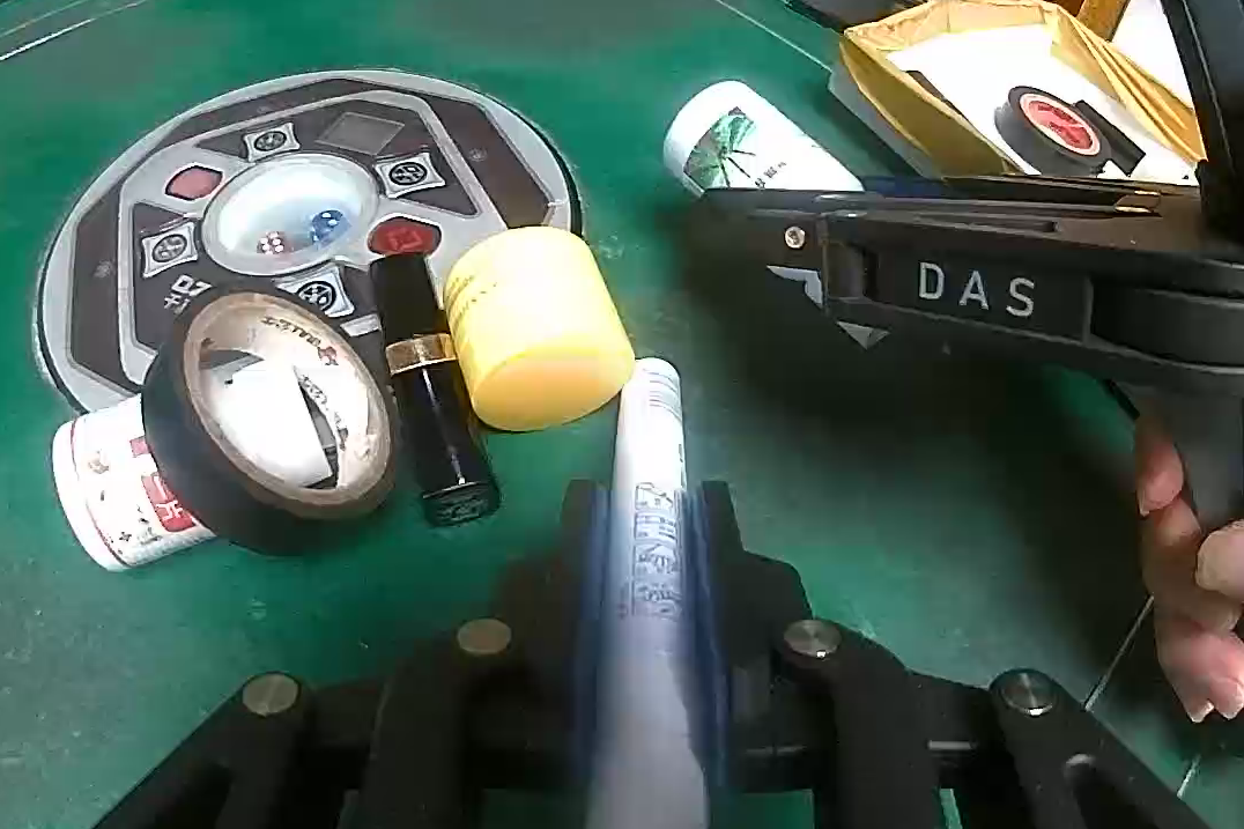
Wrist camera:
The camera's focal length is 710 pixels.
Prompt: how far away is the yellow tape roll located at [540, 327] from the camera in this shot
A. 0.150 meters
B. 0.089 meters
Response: A

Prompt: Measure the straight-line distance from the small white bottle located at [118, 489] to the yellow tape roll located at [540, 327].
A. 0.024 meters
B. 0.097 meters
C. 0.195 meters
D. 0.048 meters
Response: B

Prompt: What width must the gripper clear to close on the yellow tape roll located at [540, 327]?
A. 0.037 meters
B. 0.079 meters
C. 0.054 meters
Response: A

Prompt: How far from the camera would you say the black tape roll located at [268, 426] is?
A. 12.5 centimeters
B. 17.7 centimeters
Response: A

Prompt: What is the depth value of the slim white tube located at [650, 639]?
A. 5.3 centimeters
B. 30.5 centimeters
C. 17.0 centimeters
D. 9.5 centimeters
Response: D

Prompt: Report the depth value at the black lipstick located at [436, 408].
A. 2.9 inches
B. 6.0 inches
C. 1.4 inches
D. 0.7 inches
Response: B

